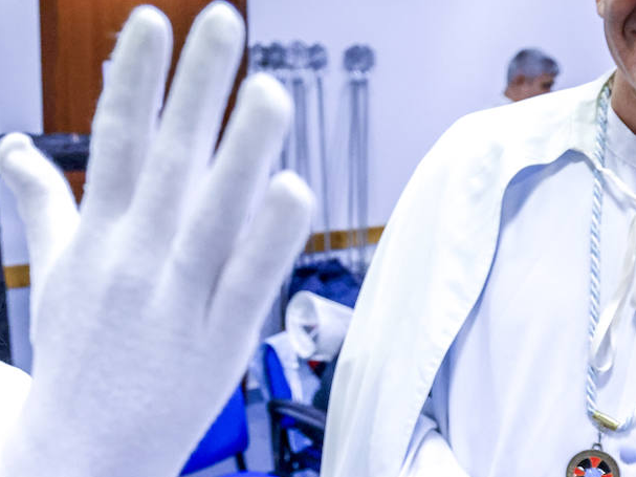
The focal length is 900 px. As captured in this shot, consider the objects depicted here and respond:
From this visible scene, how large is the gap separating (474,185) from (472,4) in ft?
16.0

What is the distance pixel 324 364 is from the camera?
393 centimetres

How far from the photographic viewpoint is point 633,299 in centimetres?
140

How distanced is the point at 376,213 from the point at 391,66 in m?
0.90

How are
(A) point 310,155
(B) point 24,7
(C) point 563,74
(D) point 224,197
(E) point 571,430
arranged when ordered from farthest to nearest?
(C) point 563,74 → (A) point 310,155 → (B) point 24,7 → (E) point 571,430 → (D) point 224,197

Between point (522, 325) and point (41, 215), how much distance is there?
945 mm

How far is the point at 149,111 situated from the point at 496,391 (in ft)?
3.17

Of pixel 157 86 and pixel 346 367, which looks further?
pixel 346 367

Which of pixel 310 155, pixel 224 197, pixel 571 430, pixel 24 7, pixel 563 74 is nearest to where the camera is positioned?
pixel 224 197

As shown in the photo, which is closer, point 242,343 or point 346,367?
point 242,343

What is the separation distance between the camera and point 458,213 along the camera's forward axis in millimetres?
1476

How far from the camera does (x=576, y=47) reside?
6821mm

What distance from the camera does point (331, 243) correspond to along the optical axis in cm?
562

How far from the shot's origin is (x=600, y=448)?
1368 mm

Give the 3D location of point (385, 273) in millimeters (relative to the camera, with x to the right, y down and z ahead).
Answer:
(108, 60, 1545)

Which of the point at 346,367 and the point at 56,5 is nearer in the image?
the point at 346,367

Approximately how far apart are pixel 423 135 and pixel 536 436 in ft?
15.3

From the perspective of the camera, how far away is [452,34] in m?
6.03

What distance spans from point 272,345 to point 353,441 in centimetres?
211

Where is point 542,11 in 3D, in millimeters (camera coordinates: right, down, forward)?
(1479, -1520, 6545)

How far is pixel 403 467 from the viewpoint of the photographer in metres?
1.40

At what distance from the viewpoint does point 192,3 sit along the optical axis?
16.2ft

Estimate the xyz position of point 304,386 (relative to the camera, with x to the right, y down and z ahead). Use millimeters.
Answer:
(-62, 640, 3900)
